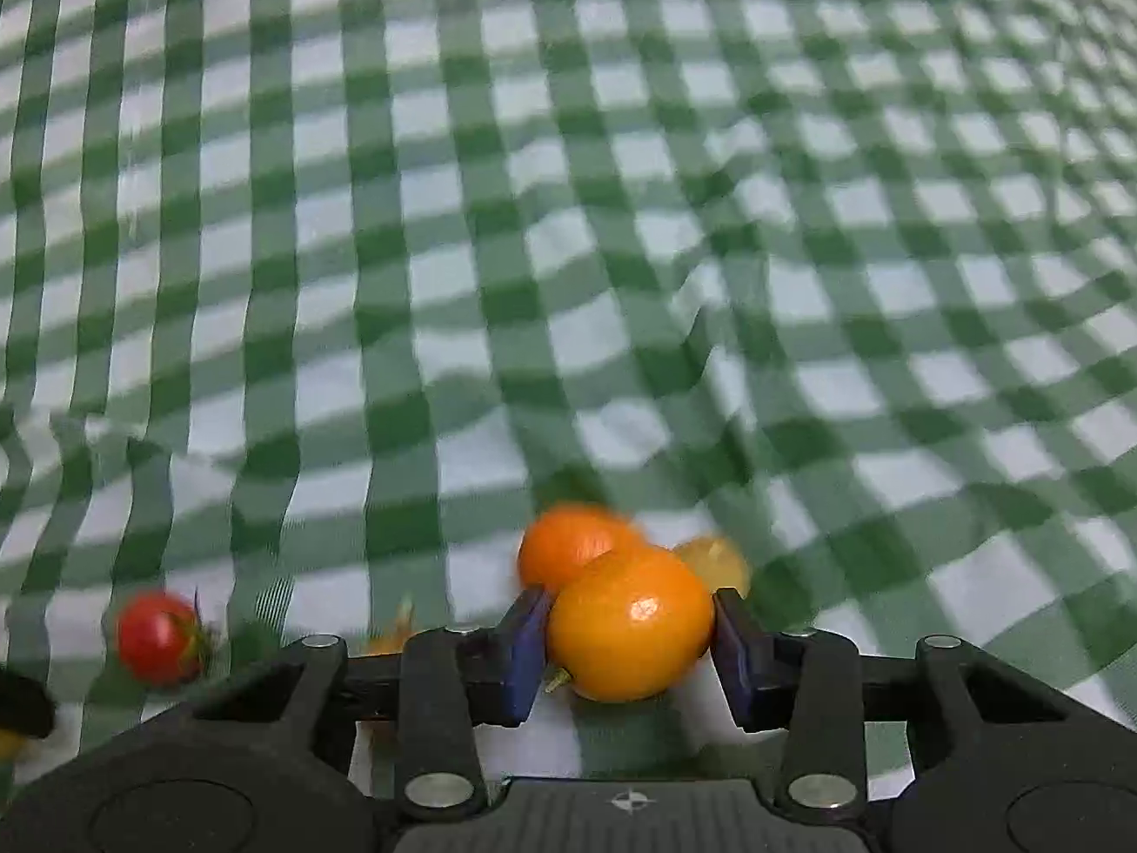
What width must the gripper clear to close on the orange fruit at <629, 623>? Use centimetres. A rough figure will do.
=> The real-world width of the orange fruit at <629, 623> is close to 3 centimetres.
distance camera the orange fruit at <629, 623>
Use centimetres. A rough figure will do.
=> Looking through the camera, the orange fruit at <629, 623> is about 12 centimetres away.
